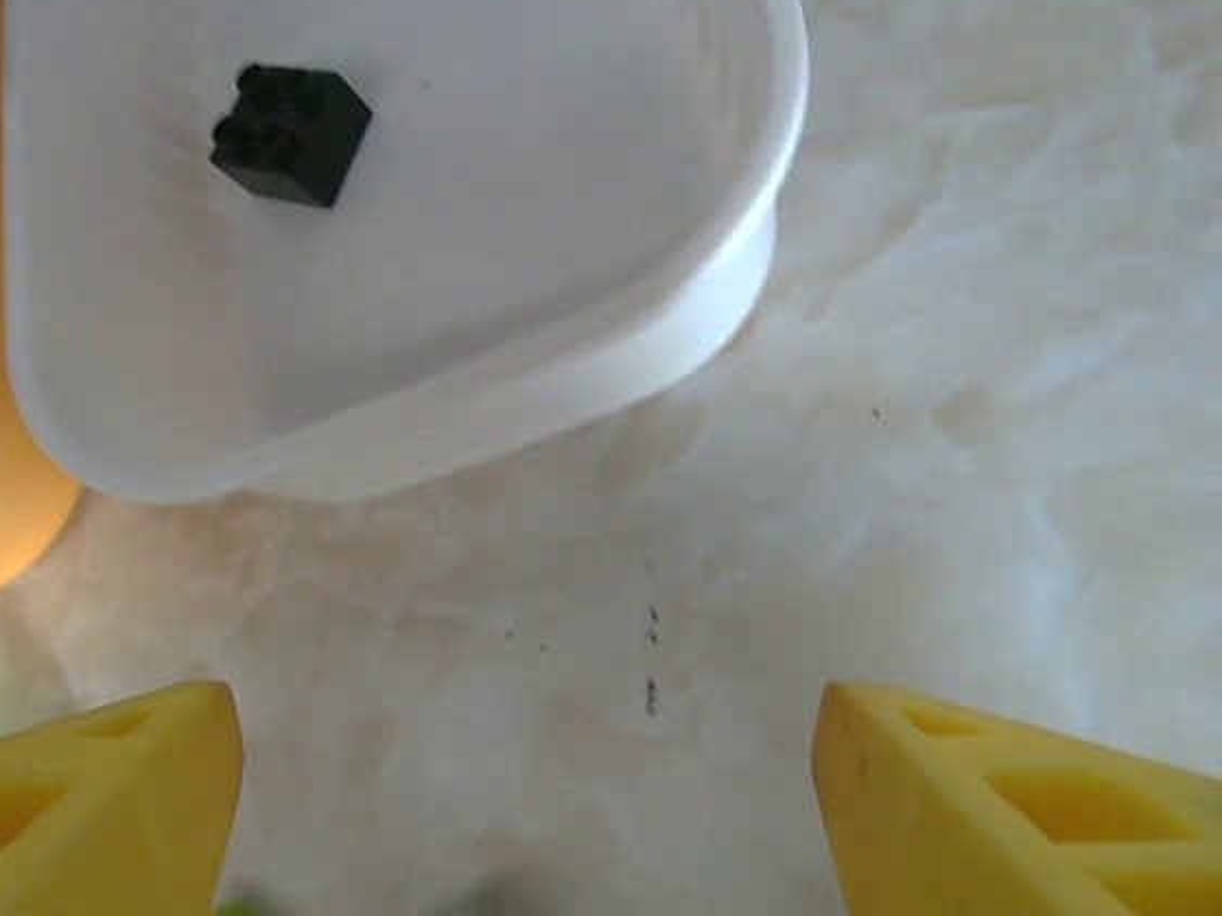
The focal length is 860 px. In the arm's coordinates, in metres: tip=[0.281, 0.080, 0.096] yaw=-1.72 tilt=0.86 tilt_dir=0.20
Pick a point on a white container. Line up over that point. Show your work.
White container: pixel (569, 42)
Spot straight below the gripper: (690, 716)
Gap right in the picture ~ -0.018 m
Gap up in the picture ~ 0.166 m
Picture right, in the arm's axes = (cos(yaw), sin(yaw)) = (cos(-1.72), sin(-1.72)) = (-0.149, -0.989)
Picture up, in the arm's axes = (-sin(yaw), cos(yaw)) = (0.989, -0.149)
Move = gap right * picture right + gap up * picture up = -0.018 * (-0.149, -0.989) + 0.166 * (0.989, -0.149) = (0.167, -0.007) m
New position = tip + move = (0.281, 0.080) + (0.167, -0.007) = (0.448, 0.073) m
Distance to move = sqrt(0.167**2 + (-0.007)**2) = 0.167 m
Lined up before moving (within 0.02 m)? 0.167 >= 0.02, so no
